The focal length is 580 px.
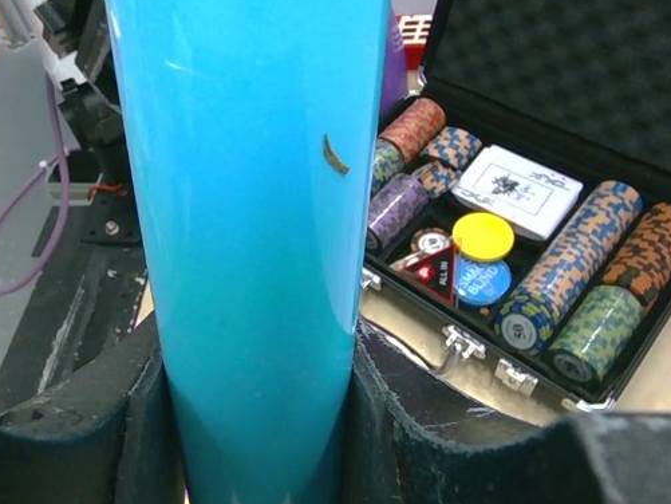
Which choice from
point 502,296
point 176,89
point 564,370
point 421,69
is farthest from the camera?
point 421,69

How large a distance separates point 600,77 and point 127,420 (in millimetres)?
539

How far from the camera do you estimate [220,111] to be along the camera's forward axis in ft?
0.20

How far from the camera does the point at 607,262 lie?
1.585 ft

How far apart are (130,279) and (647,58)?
1.580ft

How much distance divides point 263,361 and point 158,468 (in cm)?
2.4

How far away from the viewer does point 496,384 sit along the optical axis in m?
0.46

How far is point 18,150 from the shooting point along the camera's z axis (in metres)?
0.64

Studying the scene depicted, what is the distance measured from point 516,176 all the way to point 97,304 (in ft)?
1.31

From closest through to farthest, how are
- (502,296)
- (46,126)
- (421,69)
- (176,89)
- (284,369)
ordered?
(176,89) → (284,369) → (502,296) → (421,69) → (46,126)

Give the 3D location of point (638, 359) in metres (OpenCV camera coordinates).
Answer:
(0.208, 0.074, 0.430)

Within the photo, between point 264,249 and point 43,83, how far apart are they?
77.2 cm

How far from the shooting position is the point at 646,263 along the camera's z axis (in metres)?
0.46

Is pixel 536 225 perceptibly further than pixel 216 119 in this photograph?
Yes

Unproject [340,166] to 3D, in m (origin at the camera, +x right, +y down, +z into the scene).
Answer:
(0.000, -0.010, 0.070)

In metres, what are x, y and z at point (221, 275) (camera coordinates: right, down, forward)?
(-0.015, 0.003, 0.073)

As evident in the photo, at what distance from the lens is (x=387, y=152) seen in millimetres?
546

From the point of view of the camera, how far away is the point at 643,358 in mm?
469

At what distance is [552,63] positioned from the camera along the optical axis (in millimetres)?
538

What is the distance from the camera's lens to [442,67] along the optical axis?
0.60m

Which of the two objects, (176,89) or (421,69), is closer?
(176,89)

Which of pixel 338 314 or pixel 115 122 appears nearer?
pixel 338 314

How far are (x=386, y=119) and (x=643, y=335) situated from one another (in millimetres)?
295
